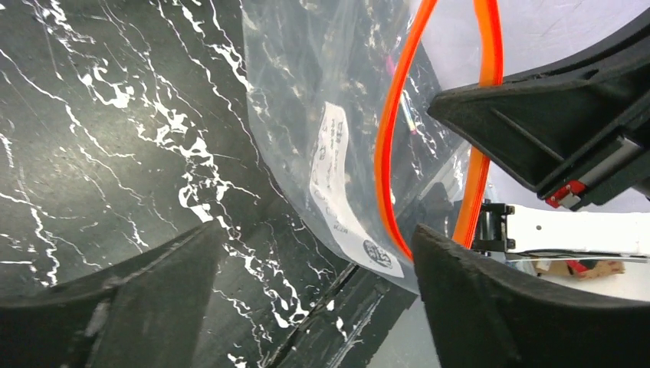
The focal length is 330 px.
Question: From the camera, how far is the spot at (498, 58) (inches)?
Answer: 7.3 in

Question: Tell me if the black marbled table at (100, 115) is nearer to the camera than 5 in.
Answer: No

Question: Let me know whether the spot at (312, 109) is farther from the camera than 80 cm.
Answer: No

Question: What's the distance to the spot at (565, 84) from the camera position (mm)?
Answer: 163 mm

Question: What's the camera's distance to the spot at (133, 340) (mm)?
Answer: 82 mm

